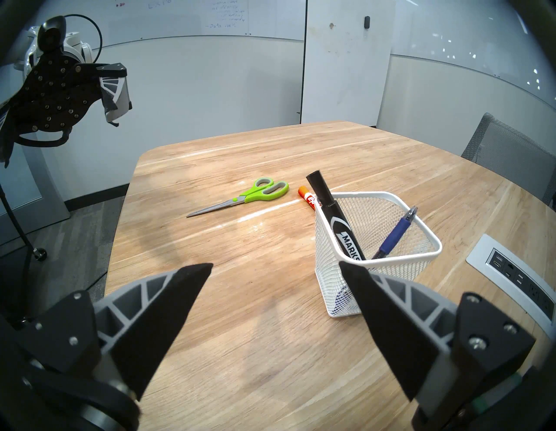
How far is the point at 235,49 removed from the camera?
164.4 cm

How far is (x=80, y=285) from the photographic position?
3.351 feet

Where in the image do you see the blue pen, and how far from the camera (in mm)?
(397, 231), 195 mm

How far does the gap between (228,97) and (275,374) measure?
2.070 meters

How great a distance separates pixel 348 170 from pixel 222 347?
1.553 ft

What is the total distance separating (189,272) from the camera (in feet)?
0.309

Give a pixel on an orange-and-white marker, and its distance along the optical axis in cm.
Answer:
[308,198], 39.5 cm

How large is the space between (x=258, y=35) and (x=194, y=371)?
87.95 inches

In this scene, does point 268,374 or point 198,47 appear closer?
point 268,374

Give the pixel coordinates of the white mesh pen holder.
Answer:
(391, 196)

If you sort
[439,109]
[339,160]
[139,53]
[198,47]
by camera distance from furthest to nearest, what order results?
[439,109] → [198,47] → [139,53] → [339,160]

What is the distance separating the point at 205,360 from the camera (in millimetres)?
184

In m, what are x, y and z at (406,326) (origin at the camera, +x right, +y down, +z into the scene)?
(0.043, 0.039, 0.062)

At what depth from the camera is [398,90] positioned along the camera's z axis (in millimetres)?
2286

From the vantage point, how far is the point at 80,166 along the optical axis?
150.3cm

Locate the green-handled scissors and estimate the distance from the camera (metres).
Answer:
(241, 198), 0.400 metres

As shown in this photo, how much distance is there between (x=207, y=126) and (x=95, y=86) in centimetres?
188.1

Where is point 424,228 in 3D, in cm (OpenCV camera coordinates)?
(14.2, 1.8, 18.6)

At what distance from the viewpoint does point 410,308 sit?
66mm

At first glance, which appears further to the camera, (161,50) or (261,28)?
(261,28)

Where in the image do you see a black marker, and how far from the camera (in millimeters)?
[331, 210], 204 millimeters

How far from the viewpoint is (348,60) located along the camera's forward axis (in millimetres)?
1949
